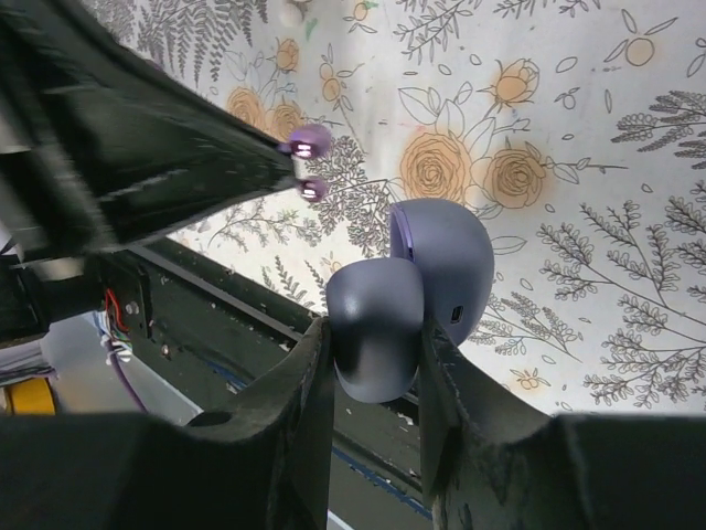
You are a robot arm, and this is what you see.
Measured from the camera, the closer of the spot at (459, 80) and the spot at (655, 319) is the spot at (655, 319).
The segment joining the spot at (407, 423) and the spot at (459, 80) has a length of 19.4 centimetres.
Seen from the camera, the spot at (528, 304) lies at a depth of 21.6 centimetres.
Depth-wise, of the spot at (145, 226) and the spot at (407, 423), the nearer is the spot at (145, 226).
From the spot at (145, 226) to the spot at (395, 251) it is 11.4 centimetres.
